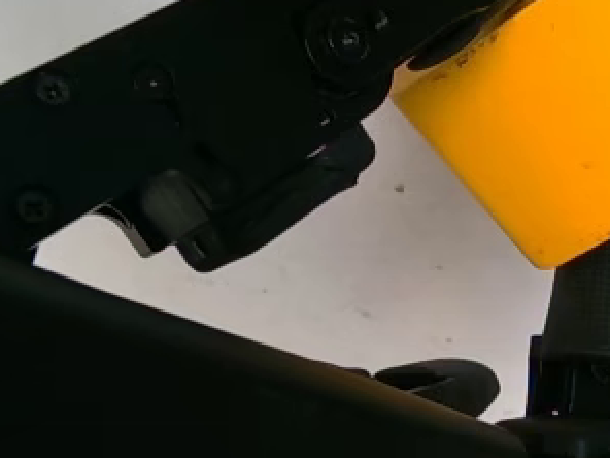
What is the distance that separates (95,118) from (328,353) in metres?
0.257

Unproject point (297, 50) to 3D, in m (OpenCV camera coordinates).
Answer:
(-0.001, -0.019, 0.091)

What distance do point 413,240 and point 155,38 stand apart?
21.6 cm

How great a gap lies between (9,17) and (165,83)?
0.185 meters

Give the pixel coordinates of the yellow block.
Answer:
(598, 116)

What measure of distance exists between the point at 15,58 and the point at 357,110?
0.189 meters

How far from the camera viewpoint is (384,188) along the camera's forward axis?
0.915ft

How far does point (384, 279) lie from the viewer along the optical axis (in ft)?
0.997

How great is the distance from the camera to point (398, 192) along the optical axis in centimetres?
28.0

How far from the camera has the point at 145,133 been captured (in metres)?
0.083

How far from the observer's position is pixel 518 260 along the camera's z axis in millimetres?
295

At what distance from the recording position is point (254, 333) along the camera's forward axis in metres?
0.323

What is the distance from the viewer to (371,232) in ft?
0.954

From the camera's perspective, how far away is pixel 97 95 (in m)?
0.081

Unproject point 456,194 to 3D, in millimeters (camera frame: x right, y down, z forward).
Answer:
(53, -12, 279)
